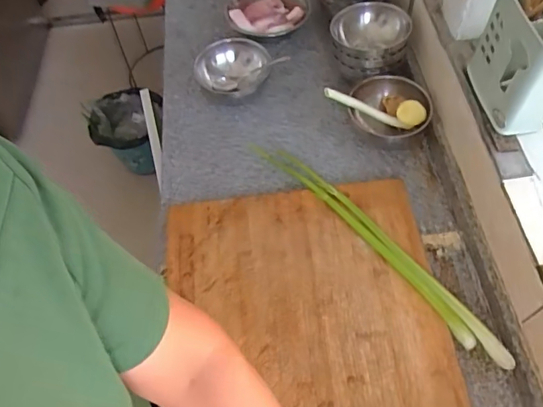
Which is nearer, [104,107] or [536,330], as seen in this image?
[536,330]

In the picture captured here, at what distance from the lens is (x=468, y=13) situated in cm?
72.9

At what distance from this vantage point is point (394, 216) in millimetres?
763

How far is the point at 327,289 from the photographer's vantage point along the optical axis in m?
0.702

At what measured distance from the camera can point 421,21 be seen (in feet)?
2.814

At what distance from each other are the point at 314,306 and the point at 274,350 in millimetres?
84

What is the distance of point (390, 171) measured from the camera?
83.2 cm

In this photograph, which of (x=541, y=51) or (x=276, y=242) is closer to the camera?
(x=541, y=51)

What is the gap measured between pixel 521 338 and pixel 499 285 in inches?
3.04

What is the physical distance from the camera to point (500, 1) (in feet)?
2.010

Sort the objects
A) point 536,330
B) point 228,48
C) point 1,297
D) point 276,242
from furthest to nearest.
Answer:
point 228,48, point 276,242, point 536,330, point 1,297

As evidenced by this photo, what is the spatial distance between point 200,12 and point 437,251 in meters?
0.790

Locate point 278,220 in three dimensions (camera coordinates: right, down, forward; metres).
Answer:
(0.011, 0.028, 0.766)

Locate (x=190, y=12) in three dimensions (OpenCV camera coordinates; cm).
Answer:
(-19.7, -46.5, 115.9)

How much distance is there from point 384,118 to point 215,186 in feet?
1.065

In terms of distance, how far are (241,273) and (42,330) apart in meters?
0.470

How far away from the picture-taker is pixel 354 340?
662 mm

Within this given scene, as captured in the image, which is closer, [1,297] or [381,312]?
[1,297]

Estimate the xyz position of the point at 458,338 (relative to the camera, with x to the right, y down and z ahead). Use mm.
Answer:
(260, 188, 660)

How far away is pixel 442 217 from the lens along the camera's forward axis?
76.9 centimetres

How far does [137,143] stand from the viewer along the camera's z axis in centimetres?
167.6

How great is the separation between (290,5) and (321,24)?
128 mm

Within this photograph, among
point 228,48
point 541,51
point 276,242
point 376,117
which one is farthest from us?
point 228,48
